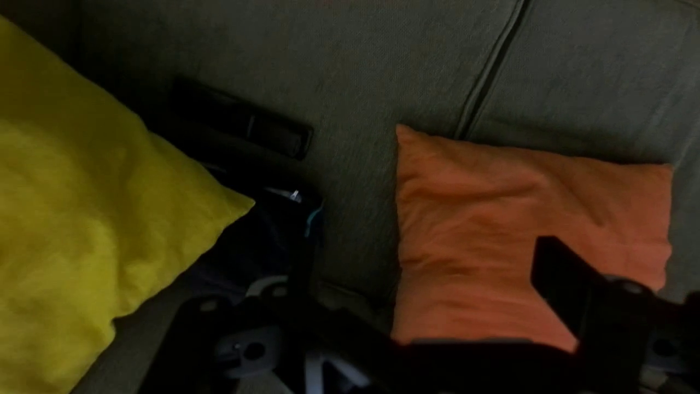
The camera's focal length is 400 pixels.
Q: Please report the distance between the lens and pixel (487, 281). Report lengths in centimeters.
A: It's 47.2 centimeters away.
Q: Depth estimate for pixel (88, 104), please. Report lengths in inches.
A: It's 15.5 inches away.
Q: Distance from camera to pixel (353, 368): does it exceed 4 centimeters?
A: yes
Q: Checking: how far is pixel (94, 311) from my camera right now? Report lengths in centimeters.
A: About 37.5 centimeters.
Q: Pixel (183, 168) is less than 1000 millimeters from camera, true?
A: yes
